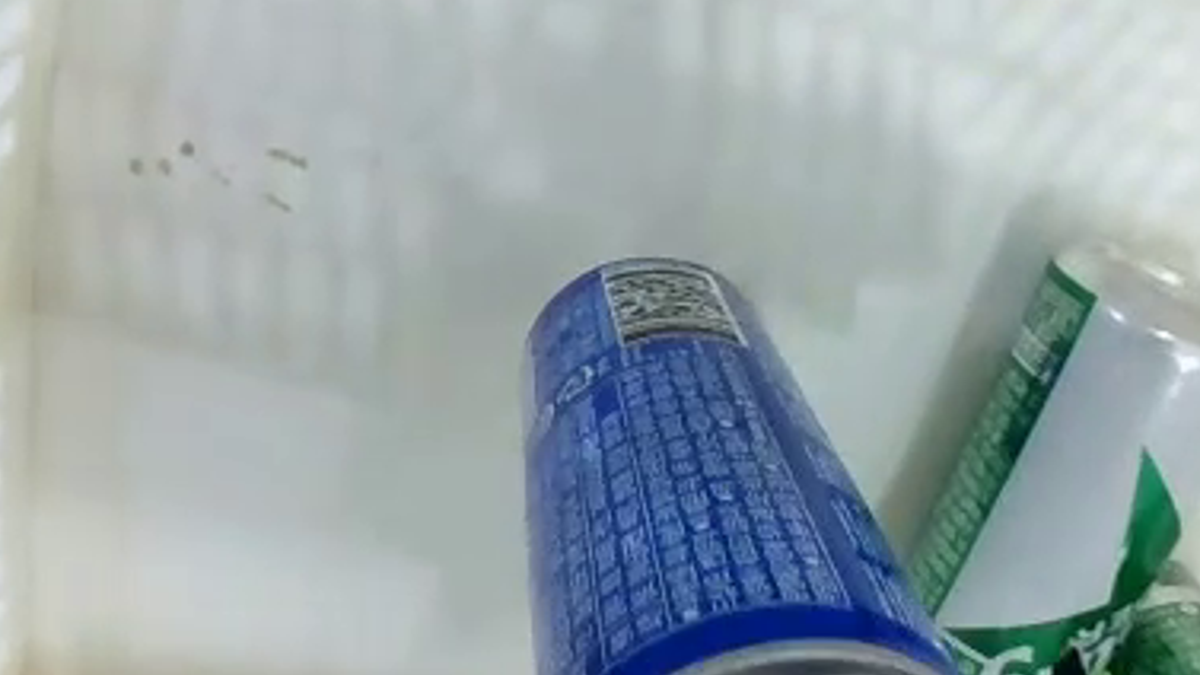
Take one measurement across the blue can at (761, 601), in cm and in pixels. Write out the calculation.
True span ≈ 4.7 cm
Endpoints: (534, 613), (912, 594)
Span in the image = √((912 - 534)² + (613 - 594)²) = 378 px
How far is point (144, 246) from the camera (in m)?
0.216
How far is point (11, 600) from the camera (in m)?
0.246
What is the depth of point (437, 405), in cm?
24.1
